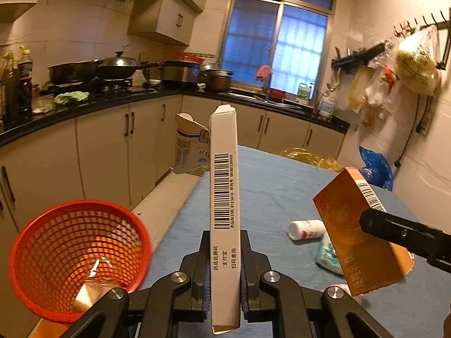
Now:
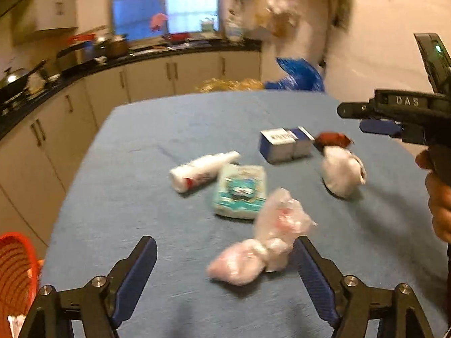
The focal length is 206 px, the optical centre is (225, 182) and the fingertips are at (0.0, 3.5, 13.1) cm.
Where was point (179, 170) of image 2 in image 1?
[300, 223]
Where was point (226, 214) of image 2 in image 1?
[325, 265]
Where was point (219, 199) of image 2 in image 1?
[324, 253]
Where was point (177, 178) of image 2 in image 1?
[298, 229]
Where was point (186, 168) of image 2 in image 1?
[305, 224]
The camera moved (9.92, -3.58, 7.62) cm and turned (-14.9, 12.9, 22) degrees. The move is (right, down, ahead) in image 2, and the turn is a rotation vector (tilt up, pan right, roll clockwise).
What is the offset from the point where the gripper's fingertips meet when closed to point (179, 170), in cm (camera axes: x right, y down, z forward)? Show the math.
Same point in image 1: (300, 223)
Lens distortion: too large to triangulate
Depth by eye: about 23.7 cm
Right of the camera: about -5.4 cm
Down from the camera: about -1.5 cm
From the fingertips = (right, down, depth) - fingertips = (-5.4, -1.5, 23.7) - (0.0, 3.5, 13.1) = (-5.4, -5.0, 10.6) cm
Would the fingertips close on that exact spot? no
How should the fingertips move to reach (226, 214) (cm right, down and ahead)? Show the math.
Same point in image 1: (325, 265)
Lens distortion: too large to triangulate
Depth by eye: about 21.5 cm
Right of the camera = (x - centre x) * depth / focal length = (226 - 225) * 21.5 / 206 = 0.1 cm
Down from the camera = (y - centre y) * depth / focal length = (214 - 182) * 21.5 / 206 = 3.3 cm
From the fingertips = (right, down, depth) - fingertips = (0.1, 3.3, 21.5) - (0.0, 3.5, 13.1) = (0.1, -0.2, 8.4) cm
Would the fingertips close on that exact spot? no
